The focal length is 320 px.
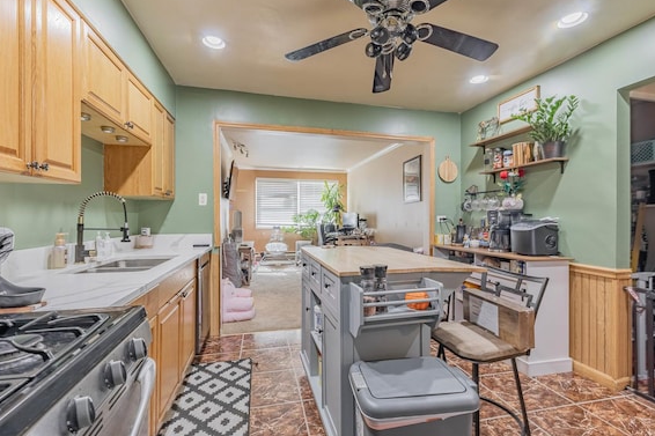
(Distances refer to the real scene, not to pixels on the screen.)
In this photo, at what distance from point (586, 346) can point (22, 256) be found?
12.0ft

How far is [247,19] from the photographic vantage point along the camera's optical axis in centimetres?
212

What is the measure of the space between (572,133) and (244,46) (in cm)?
266

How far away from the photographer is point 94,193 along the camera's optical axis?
2.33m

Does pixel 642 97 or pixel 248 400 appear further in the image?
pixel 642 97

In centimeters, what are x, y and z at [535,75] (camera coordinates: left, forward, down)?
(-187, 287, -128)

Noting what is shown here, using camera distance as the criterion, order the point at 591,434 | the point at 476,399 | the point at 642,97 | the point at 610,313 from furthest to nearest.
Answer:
1. the point at 642,97
2. the point at 610,313
3. the point at 591,434
4. the point at 476,399

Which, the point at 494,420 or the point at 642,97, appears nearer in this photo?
the point at 494,420

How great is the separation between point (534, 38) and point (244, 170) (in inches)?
290

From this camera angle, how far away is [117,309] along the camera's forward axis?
1030 mm

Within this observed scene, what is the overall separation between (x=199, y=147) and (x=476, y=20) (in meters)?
2.61

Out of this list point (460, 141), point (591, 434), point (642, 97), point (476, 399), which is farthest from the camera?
point (460, 141)

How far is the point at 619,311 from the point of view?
2.22m

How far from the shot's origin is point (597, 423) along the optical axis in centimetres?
183

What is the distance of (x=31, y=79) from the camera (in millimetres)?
1225

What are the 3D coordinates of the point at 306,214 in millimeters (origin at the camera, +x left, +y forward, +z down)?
(576, 8755, -94)

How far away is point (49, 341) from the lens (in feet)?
2.60

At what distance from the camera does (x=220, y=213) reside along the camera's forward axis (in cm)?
348

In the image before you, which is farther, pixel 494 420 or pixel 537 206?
pixel 537 206

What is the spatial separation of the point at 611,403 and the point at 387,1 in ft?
9.21

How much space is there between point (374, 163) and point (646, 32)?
16.4 feet

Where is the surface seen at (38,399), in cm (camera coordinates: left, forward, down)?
(48, 54, 30)

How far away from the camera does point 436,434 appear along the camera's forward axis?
1.21 m
